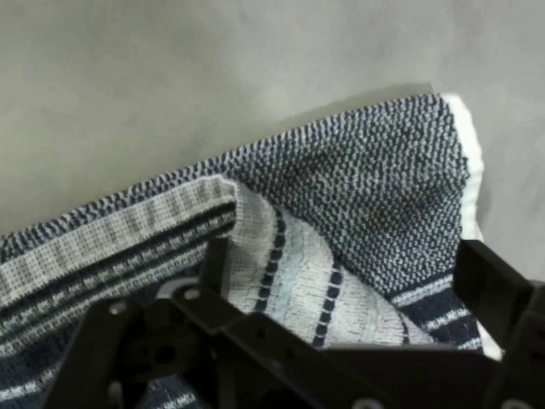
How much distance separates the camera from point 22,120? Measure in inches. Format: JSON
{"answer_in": 6.6}
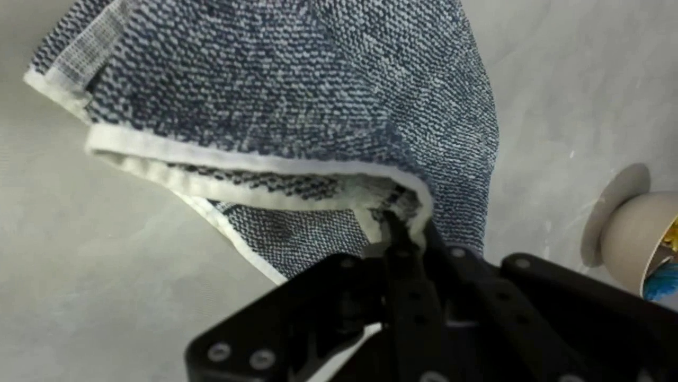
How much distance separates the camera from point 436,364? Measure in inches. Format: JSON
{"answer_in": 2.9}
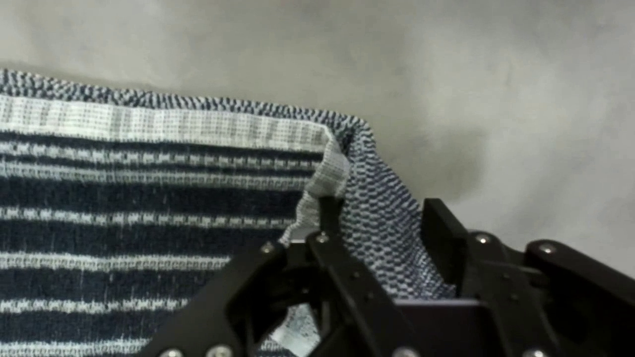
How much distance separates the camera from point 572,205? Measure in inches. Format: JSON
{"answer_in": 8.5}
